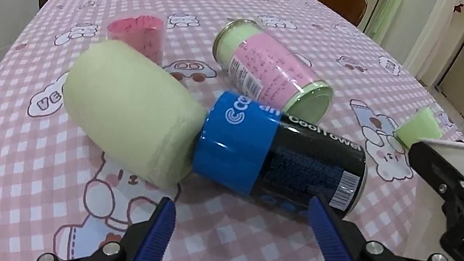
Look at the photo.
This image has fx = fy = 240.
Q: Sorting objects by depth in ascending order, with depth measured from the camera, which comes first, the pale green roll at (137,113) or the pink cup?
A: the pale green roll
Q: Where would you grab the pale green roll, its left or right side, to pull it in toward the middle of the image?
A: right
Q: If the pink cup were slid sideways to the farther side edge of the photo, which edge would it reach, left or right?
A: right
